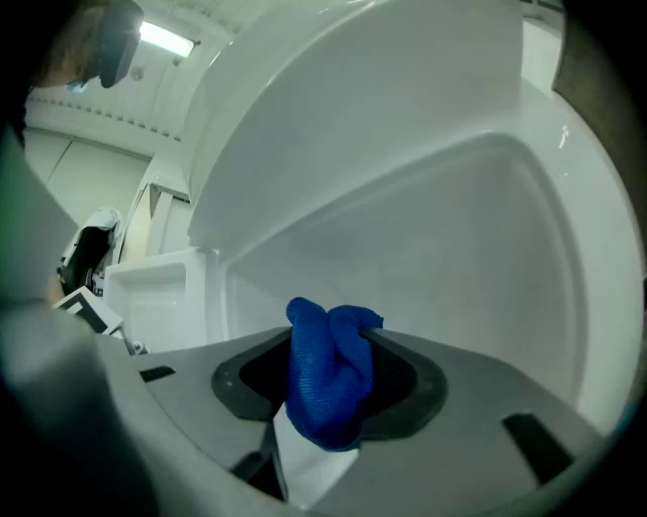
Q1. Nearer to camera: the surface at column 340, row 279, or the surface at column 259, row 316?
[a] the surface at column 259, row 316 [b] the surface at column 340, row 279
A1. a

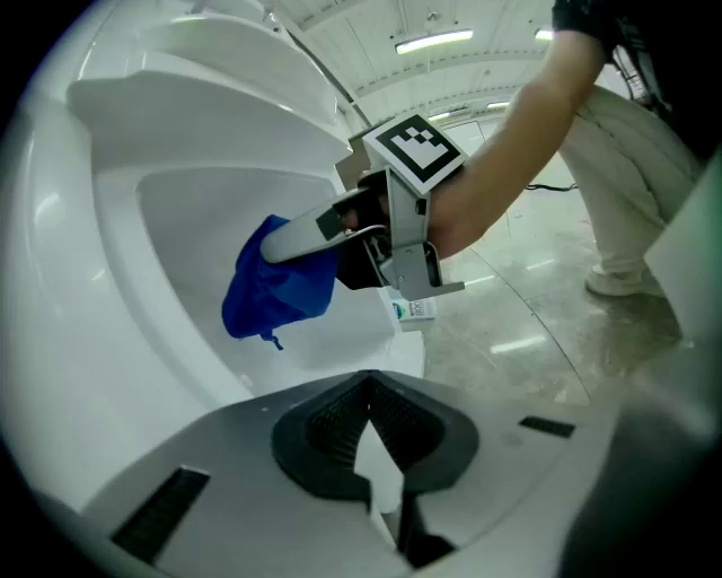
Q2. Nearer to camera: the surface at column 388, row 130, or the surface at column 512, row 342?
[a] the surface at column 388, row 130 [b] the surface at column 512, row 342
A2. a

